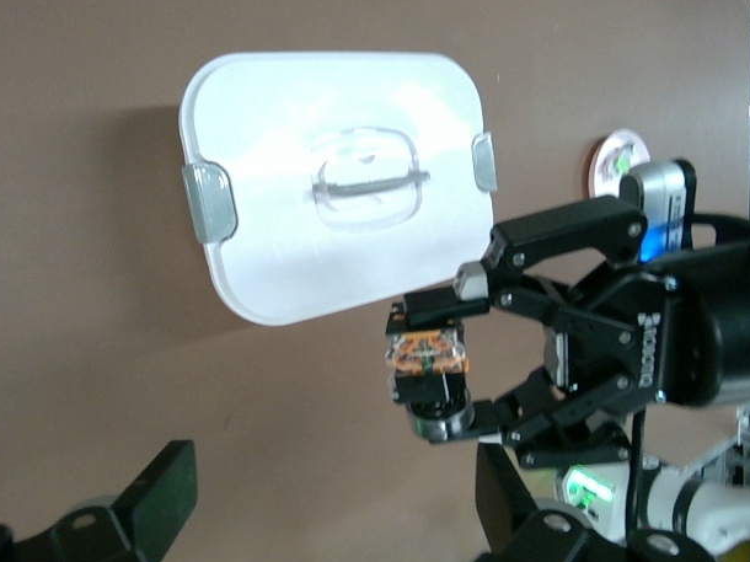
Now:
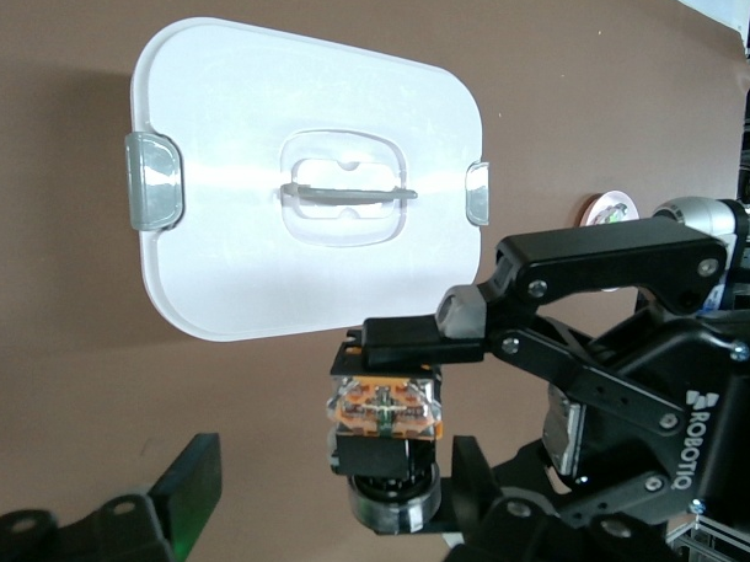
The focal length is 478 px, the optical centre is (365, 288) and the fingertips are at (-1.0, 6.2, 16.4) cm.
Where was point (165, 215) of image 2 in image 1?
[223, 228]
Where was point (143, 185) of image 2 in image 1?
[202, 206]
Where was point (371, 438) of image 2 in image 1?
[419, 375]
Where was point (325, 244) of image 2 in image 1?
[356, 230]
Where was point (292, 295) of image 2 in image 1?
[336, 278]
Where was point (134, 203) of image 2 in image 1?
[197, 222]
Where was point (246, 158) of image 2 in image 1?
[280, 168]
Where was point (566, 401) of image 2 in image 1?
[553, 332]
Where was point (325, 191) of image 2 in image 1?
[350, 186]
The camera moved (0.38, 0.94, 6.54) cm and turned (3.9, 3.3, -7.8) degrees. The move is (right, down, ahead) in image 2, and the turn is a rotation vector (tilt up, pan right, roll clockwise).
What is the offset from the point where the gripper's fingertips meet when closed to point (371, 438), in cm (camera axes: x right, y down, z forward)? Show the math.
In image 1: (419, 375)
Lens distortion: small
With the camera's turn undone = (419, 375) rotated by (-3.9, -3.3, 7.8) degrees = (377, 413)
Parallax in y = 413 - 438 = -25 px
Pixels from centre = 413 - 288 = 125 px
Depth = (focal length × move down - pixels from centre × move ahead) / parallax = (478 × 0.94 - 125 × 6.54) / (-25) = (449.32 - 817.5) / (-25) = -368.18 / (-25) = 14.7 cm
Right of the camera = (x - centre x) × depth / focal length = (371 - 365) × 14.7 / 478 = 0.2 cm
Down from the camera = (y - centre y) × depth / focal length = (438 - 288) × 14.7 / 478 = 4.6 cm
Offset = (right, down, depth) - fingertips = (0.2, 4.6, 14.7) - (-1.0, 6.2, 16.4) = (1.2, -1.6, -1.7) cm
Would the fingertips close on that exact spot? maybe
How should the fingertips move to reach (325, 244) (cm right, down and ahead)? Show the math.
In image 1: (356, 230)
Lens distortion: small
With the camera's turn undone = (356, 230) rotated by (-3.9, -3.3, 7.8) degrees = (334, 260)
Parallax in y = 260 - 244 = 16 px
Pixels from centre = 260 - 288 = -28 px
Depth = (focal length × move down - pixels from centre × move ahead) / parallax = (478 × 0.94 - (-28) × 6.54) / 16 = (449.32 - (-183.12)) / 16 = 632.44 / 16 = 39.5 cm
Right of the camera = (x - centre x) × depth / focal length = (325 - 365) × 39.5 / 478 = -3.3 cm
Down from the camera = (y - centre y) × depth / focal length = (244 - 288) × 39.5 / 478 = -3.6 cm
Offset = (right, down, depth) - fingertips = (-3.3, -3.6, 39.5) - (-1.0, 6.2, 16.4) = (-2.3, -9.8, 23.1) cm
Would the fingertips close on that exact spot? no
